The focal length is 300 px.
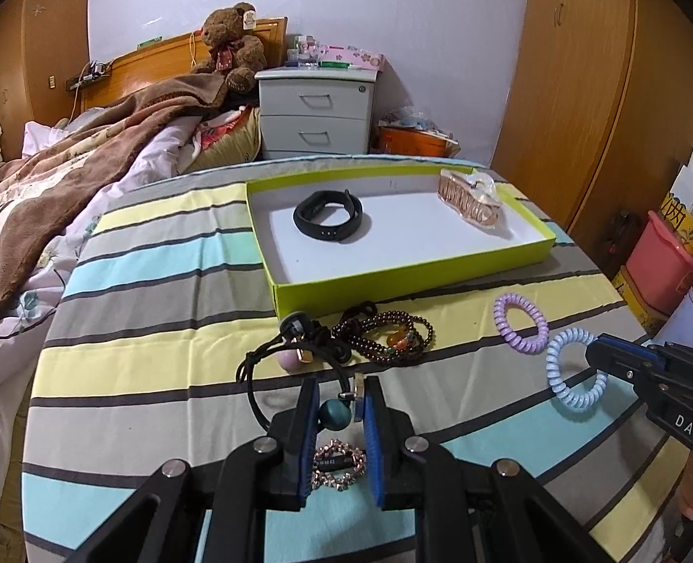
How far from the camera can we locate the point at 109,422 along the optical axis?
12.3 centimetres

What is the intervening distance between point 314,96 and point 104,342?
37.99 inches

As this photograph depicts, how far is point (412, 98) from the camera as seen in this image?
3.964 feet

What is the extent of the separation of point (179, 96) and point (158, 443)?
1103mm

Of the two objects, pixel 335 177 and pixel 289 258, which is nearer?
pixel 289 258

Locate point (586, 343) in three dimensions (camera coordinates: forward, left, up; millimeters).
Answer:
(154, -164, -38)

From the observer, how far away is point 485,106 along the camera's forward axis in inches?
45.80

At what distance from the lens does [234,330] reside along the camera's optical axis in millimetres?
182

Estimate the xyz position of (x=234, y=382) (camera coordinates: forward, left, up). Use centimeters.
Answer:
(15.6, 6.4, -5.7)

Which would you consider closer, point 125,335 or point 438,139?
point 125,335

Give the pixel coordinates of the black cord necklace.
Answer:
[265, 363]

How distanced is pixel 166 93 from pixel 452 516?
1223mm

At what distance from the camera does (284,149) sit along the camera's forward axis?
101.0 cm

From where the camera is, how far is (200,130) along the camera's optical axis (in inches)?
30.57

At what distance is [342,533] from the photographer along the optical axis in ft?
0.340

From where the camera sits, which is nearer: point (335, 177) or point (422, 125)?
point (335, 177)

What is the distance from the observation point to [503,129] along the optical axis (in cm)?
116.8

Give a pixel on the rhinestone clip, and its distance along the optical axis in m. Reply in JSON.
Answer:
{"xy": [339, 464], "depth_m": 0.129}

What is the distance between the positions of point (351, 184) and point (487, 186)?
0.488ft
